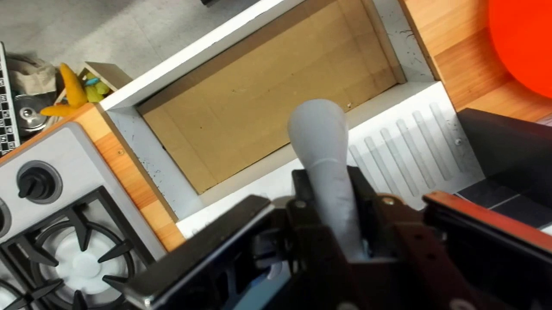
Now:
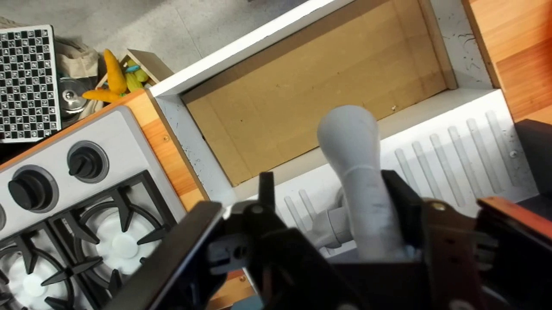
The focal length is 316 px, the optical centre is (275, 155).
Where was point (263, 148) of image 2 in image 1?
[226, 153]
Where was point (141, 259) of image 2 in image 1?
[104, 277]
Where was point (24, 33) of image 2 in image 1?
out of view
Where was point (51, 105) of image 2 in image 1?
[7, 124]
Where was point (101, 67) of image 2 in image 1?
[59, 82]
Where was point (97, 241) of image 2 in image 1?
[56, 263]
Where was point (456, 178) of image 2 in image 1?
[408, 169]
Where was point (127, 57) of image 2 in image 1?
[85, 69]
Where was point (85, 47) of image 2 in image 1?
[41, 62]
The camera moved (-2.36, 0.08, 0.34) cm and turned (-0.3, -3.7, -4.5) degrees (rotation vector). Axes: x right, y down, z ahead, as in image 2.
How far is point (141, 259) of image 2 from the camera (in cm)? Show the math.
Same point in image 1: (104, 277)
Lens distortion: small
Corrected for the turn = (104, 277) rotated by (0.3, 3.7, 4.5) degrees = (121, 259)
Disparity in x = 121 − 141 = -20 px
Pixels from centre = 121 − 275 = -154 px
Depth = (focal length × move right − pixels from centre × move ahead) / disparity = (316 × (-2.36) − (-154) × 0.34) / (-20) = (-745.76 − (-52.36)) / (-20) = -693.4 / (-20) = 34.7 cm
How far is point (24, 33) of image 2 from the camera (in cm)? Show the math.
Same point in image 1: out of view, so can't triangulate
Estimated depth ≈ 91.3 cm
